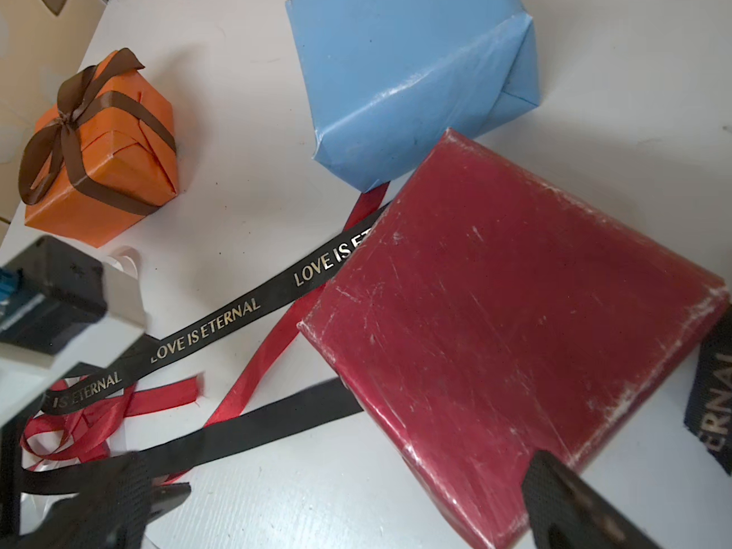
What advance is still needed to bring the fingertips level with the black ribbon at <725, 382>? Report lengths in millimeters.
68 mm.
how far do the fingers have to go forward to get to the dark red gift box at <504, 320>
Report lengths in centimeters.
7.4 cm.
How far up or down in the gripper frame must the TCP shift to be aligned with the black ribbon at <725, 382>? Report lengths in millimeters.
35 mm down.
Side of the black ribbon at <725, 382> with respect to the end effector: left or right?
Right.
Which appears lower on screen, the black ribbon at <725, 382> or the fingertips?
The fingertips.
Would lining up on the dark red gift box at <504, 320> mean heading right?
Yes.
